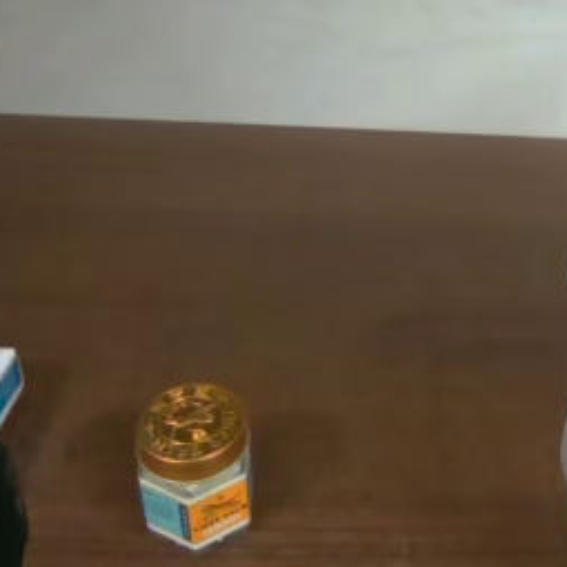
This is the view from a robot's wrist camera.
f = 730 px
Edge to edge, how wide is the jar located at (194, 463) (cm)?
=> 3.8 centimetres.
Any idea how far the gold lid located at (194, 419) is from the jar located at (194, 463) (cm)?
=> 1.8 centimetres.
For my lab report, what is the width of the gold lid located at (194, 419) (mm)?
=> 39 millimetres.
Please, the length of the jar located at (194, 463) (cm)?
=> 6.1 centimetres.
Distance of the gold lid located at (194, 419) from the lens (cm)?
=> 26.3 centimetres.
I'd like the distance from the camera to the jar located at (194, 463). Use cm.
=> 25.0 centimetres.
